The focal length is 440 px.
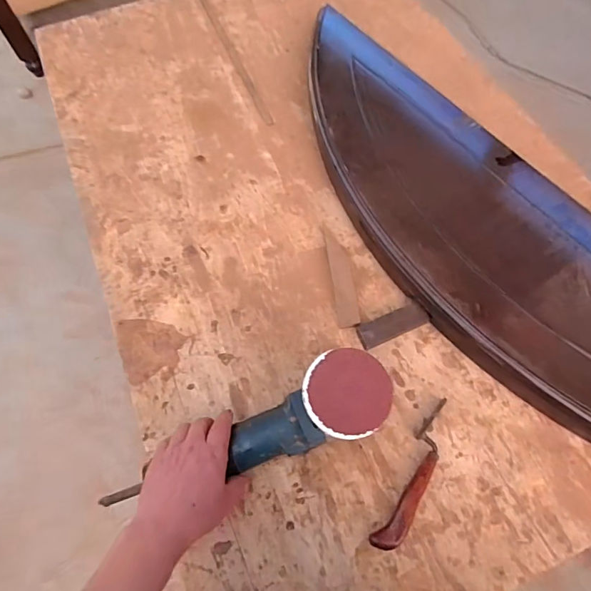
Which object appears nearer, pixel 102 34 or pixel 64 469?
pixel 102 34

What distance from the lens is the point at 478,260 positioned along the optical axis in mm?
595

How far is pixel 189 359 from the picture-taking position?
0.598 m

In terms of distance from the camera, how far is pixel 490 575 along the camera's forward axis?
0.493m

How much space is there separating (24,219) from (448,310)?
163.4 cm

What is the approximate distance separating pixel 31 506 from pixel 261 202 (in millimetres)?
1050

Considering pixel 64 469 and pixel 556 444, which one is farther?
pixel 64 469

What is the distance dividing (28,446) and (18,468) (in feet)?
0.194

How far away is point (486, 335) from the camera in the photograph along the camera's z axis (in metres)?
0.543

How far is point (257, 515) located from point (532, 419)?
1.191 ft

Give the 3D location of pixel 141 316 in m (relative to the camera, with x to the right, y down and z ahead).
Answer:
(-0.221, 0.029, 0.625)

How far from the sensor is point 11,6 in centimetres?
161.5

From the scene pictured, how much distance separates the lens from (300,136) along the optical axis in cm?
76.9

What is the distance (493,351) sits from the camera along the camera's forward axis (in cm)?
54.5

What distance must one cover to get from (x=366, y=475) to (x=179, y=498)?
23.0 cm

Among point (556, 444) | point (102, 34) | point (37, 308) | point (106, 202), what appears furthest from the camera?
point (37, 308)

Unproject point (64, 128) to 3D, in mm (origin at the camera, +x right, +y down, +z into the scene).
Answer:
(-420, -303, 783)

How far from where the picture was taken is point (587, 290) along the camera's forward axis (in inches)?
22.45

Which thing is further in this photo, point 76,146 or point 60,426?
point 60,426

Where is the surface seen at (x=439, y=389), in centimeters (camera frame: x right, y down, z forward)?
(19.0, 12.4, 57.7)

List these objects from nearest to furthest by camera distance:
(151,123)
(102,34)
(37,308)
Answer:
(151,123), (102,34), (37,308)

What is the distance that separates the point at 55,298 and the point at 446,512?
1.342m

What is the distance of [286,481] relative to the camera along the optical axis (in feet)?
1.746
